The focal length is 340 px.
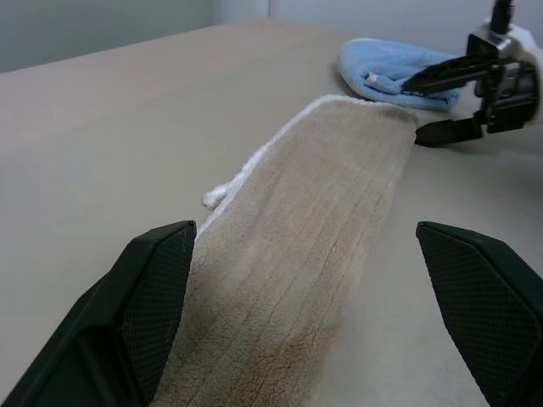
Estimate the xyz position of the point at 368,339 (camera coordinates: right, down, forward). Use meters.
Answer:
(0.049, 0.068, 0.168)

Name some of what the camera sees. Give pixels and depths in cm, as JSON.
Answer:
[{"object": "cloth", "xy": [314, 254], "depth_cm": 20.4}]

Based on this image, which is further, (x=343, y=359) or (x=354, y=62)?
(x=354, y=62)

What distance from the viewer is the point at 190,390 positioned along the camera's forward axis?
139 millimetres

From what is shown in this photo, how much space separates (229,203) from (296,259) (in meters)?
0.074

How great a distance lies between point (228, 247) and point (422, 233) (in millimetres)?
135

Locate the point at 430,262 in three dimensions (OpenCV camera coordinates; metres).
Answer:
(0.046, 0.016, 0.096)

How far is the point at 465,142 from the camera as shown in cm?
34.2

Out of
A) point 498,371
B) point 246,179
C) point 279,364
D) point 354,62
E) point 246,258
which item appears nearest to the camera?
point 498,371

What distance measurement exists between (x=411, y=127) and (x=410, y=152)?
5.7 centimetres

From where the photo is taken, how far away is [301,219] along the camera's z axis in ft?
0.755

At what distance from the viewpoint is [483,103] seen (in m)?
0.313

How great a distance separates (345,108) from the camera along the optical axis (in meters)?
0.385

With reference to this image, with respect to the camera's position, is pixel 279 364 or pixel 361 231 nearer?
pixel 279 364

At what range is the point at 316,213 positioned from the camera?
0.769ft

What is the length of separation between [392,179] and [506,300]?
22.2 centimetres

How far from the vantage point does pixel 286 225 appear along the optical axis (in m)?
0.225

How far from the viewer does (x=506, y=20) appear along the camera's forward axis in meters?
0.290
